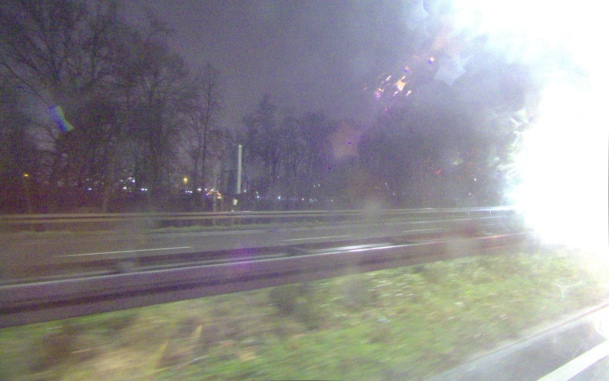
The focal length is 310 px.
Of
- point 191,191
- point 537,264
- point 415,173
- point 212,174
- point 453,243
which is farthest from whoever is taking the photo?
point 415,173

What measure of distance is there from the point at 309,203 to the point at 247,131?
26214 mm

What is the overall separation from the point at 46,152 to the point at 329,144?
93.4 feet

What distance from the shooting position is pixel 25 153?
2241 cm

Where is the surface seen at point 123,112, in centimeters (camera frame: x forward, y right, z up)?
(1894, -1110, 469)

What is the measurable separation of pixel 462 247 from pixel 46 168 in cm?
2915

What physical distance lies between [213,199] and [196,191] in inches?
136

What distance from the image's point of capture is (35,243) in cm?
992

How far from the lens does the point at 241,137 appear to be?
52.6 meters

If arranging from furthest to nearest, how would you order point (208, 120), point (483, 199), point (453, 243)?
point (208, 120)
point (483, 199)
point (453, 243)

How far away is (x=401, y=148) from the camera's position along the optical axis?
2687 cm

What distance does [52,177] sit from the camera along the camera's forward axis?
24.2 metres

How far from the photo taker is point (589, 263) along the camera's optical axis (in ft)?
20.8

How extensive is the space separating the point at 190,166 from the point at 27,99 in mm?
12575

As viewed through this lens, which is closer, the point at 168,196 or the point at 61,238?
the point at 61,238

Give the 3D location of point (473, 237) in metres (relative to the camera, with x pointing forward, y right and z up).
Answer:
(5.24, 2.80, -0.71)

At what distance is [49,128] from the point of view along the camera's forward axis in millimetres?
23351

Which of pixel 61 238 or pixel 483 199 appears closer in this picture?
pixel 61 238

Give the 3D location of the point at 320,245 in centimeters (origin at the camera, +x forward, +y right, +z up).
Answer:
(867, 39, -141)

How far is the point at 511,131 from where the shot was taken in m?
40.0

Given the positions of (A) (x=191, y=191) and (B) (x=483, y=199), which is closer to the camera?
(A) (x=191, y=191)

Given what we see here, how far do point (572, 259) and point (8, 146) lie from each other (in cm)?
2818

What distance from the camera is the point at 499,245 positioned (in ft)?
18.7
